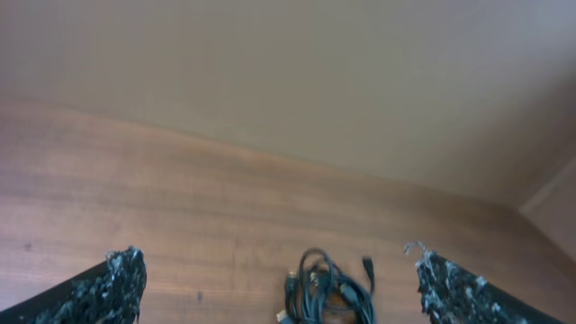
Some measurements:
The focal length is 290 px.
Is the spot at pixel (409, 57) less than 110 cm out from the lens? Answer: yes
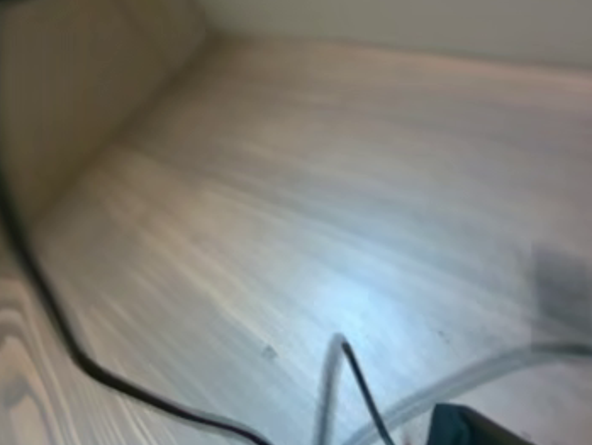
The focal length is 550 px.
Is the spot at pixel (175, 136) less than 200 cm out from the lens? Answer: yes
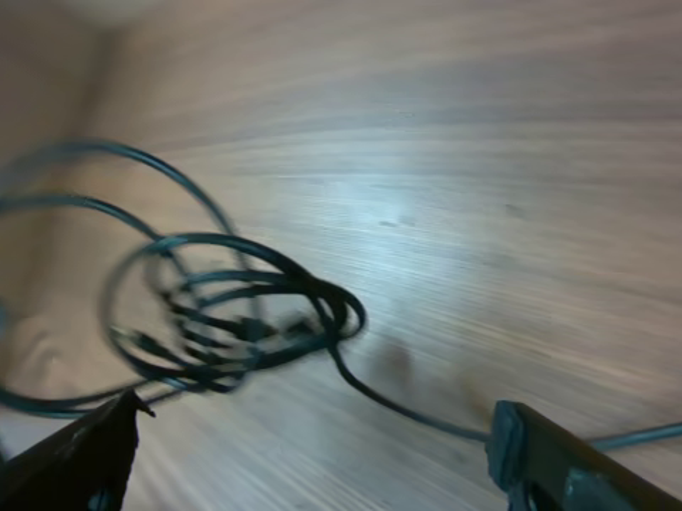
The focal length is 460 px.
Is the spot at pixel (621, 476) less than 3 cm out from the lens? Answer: no
